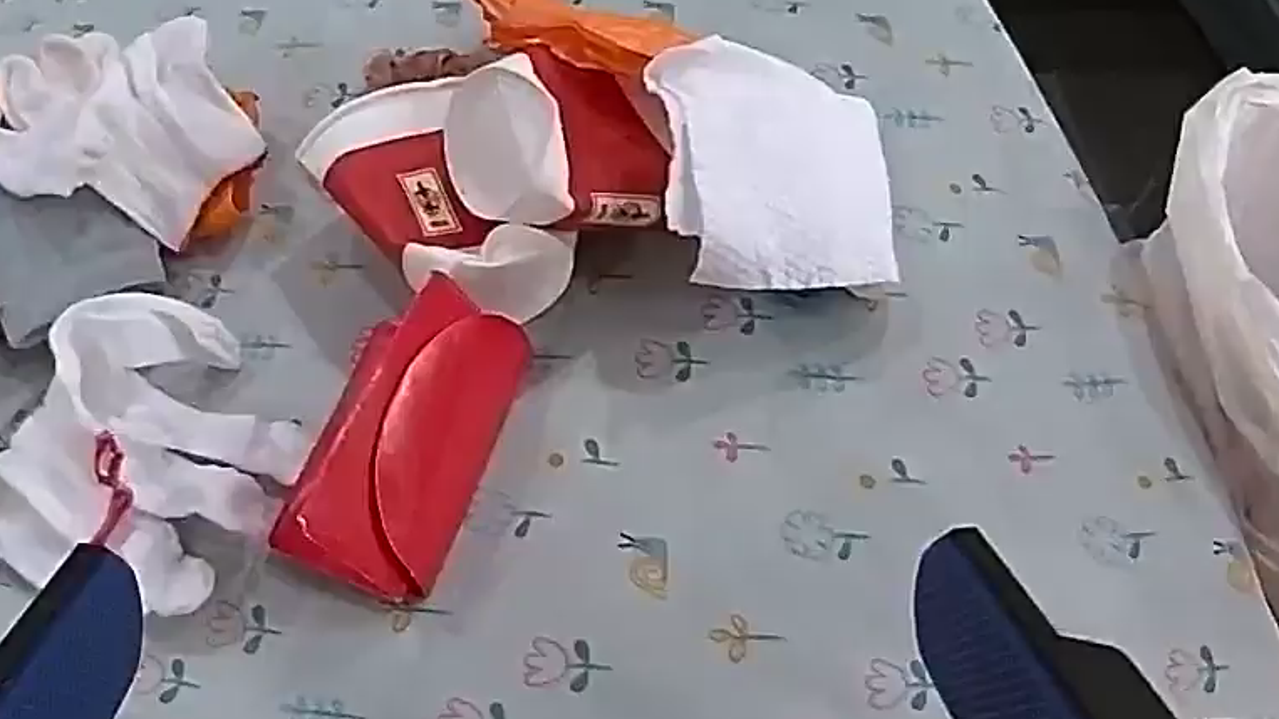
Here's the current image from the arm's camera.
The vertical direction in the picture that takes the orange wrapper to the flattened red packet is down.
Which way the flattened red packet moves to reach the white paper napkin seen at (778,165), left or right in the image: right.
Carrying the white paper napkin seen at (778,165) to the red paper cup means a horizontal move to the left in the frame.
The way the orange wrapper must go, vertically in the frame, to land at the white paper napkin seen at (778,165) is down.
In the photo, the white paper napkin seen at (778,165) appears, relative to the orange wrapper, more to the right.
The vertical direction in the picture that takes the orange wrapper to the red paper cup is down.
